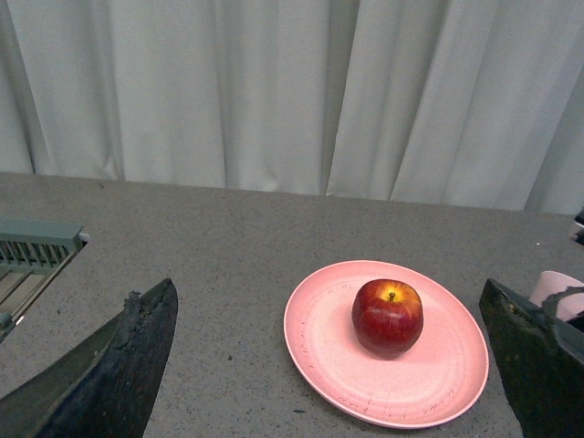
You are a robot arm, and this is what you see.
the apple width, estimated: 7.2 cm.
the plate depth from viewpoint: 37.7 cm.
